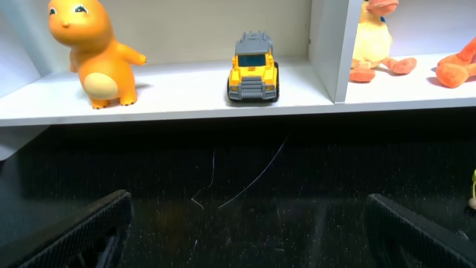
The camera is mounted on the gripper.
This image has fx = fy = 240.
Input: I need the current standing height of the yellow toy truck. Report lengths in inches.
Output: 2.7 inches
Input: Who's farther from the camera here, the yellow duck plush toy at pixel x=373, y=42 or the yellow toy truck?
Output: the yellow duck plush toy
